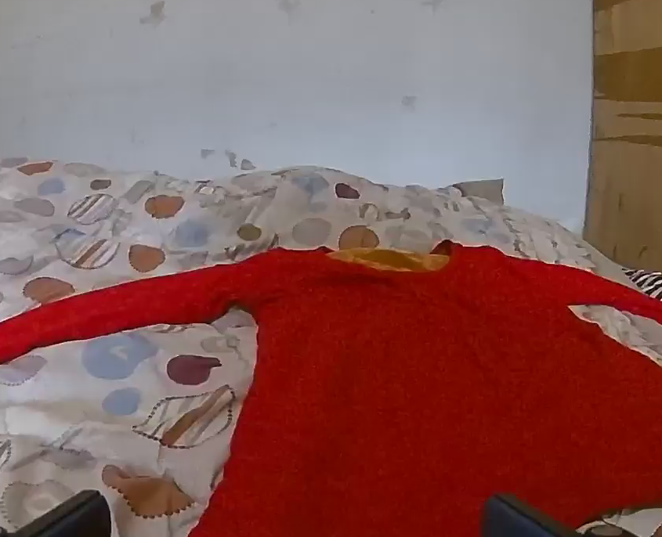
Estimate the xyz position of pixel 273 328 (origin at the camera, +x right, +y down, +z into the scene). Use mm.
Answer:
(-52, 53, 516)

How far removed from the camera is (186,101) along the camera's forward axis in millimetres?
1678

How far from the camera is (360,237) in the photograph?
0.826 metres

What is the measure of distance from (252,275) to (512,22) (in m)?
1.421

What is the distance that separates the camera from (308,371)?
42.8 centimetres

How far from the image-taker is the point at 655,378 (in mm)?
412

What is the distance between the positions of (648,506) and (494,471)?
0.322ft

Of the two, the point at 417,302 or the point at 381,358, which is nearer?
the point at 381,358

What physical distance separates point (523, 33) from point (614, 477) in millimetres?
1667

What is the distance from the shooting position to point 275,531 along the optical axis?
0.917 ft

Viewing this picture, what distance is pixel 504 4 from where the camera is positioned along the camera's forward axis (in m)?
1.631

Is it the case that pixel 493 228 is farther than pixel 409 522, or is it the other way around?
pixel 493 228

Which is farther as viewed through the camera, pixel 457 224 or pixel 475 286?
pixel 457 224

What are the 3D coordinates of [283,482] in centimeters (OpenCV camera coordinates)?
(-2.7, 12.0, 31.2)

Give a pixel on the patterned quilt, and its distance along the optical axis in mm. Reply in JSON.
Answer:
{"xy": [35, 263], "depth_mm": 665}

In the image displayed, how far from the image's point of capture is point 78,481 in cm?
31.4

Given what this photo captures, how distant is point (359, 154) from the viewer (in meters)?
1.726

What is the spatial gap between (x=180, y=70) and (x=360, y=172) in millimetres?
629
